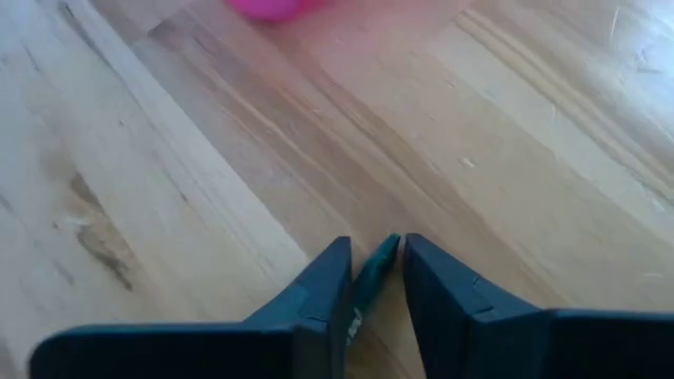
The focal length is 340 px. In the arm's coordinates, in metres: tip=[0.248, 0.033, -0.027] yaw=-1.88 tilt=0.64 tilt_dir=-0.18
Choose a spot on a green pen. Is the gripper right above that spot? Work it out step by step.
Green pen: pixel (374, 271)
Going straight down, the gripper lands at: (375, 249)
Gap right in the image ≈ -0.001 m
Gap up in the image ≈ -0.008 m
Image right, in the arm's axes = (cos(yaw), sin(yaw)) = (cos(-1.88), sin(-1.88)) = (-0.304, -0.953)
Image up, in the arm's axes = (-sin(yaw), cos(yaw)) = (0.953, -0.304)
Move = gap right × image right + gap up × image up = -0.001 × (-0.304, -0.953) + (-0.008) × (0.953, -0.304) = (-0.007, 0.003) m
Target = tip + move = (0.248, 0.033) + (-0.007, 0.003) = (0.241, 0.036) m
Length of the move = √((-0.007)² + 0.003²) = 0.008 m
Lined up (within 0.02 m)? 0.008 < 0.02, so yes
